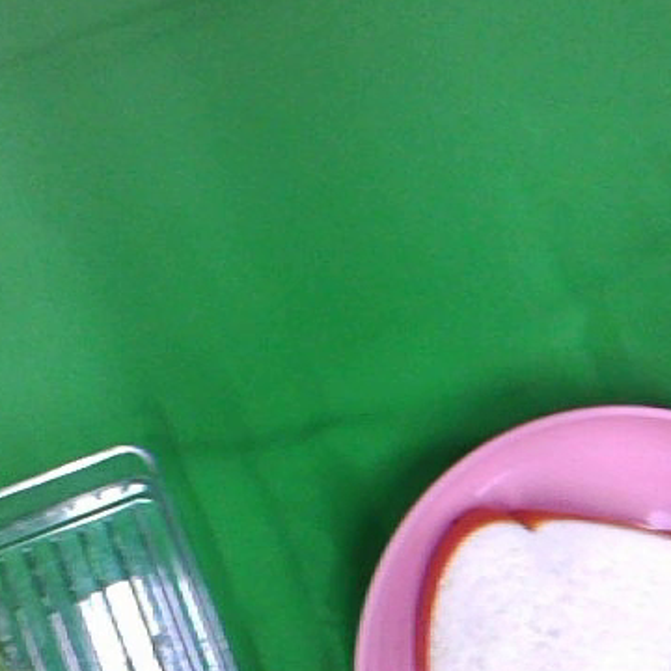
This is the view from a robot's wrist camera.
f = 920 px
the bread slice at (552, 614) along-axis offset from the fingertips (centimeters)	19
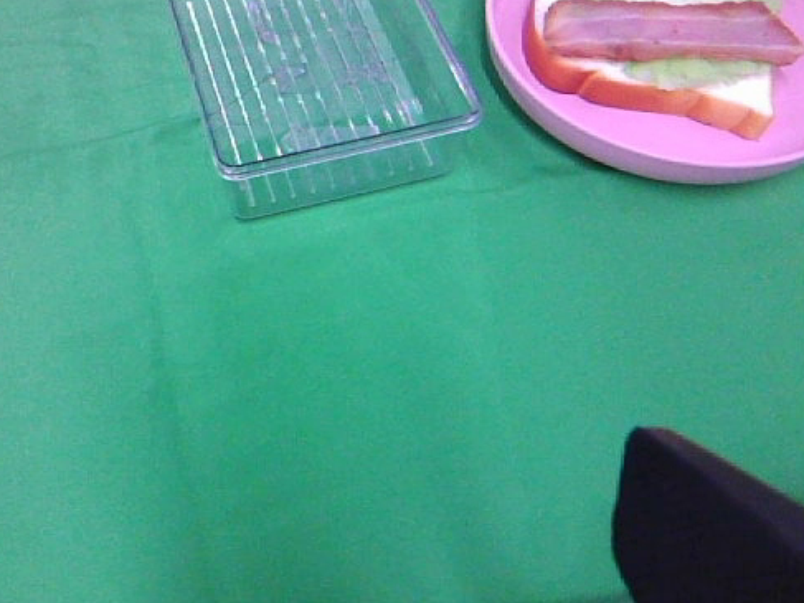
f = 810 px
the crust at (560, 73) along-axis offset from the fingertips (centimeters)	36
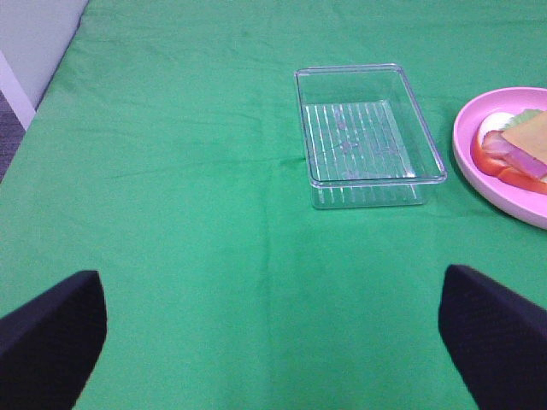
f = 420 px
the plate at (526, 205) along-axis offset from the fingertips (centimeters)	30
